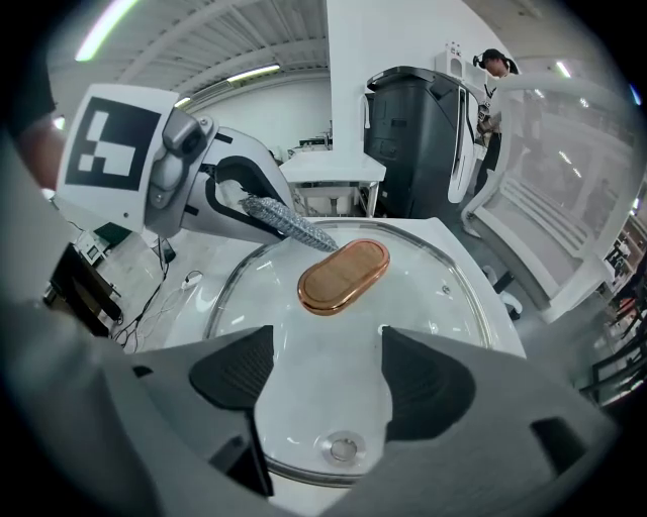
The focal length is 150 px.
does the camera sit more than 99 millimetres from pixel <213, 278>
Yes
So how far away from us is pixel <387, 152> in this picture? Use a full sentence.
Pixel <387, 152> has a depth from the camera of 856 millimetres.
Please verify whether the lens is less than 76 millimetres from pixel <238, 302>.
No
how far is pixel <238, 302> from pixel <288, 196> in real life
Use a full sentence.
Measured point to point, pixel <288, 196> and pixel <238, 302> are 146 millimetres apart.
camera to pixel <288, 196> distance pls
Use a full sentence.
Looking through the camera, pixel <288, 196> is about 148 millimetres away.
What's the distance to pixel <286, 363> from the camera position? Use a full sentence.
The camera sees pixel <286, 363> at a depth of 206 millimetres.
